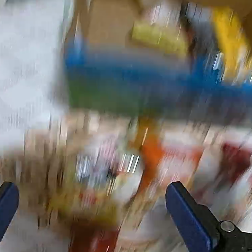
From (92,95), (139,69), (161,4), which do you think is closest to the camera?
(139,69)

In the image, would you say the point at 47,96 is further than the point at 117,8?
No

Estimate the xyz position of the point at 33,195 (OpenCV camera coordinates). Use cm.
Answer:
(-10.5, 8.2, 21.5)

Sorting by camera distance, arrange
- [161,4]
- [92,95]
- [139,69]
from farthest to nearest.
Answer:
[161,4] > [92,95] > [139,69]

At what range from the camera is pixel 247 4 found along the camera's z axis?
310 millimetres

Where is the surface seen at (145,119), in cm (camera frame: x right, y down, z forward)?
(2.4, -0.7, 25.7)

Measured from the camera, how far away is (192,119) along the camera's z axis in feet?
0.86

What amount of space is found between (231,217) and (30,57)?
0.36 m

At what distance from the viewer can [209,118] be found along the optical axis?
0.843ft

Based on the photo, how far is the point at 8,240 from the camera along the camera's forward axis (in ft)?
0.65

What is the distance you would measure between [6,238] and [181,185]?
220mm

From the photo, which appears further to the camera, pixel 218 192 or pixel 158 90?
pixel 218 192

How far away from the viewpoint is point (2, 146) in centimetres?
21.8

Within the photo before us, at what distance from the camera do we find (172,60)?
286 mm

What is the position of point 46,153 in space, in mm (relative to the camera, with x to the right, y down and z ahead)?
(-91, 32, 227)

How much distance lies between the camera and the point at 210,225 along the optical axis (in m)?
0.08

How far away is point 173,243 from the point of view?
23.5 cm

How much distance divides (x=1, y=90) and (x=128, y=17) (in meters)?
0.23

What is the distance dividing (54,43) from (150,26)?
0.446ft

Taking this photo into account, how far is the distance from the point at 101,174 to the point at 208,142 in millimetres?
147

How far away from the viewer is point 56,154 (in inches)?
9.02

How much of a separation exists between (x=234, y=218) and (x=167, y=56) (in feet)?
0.83
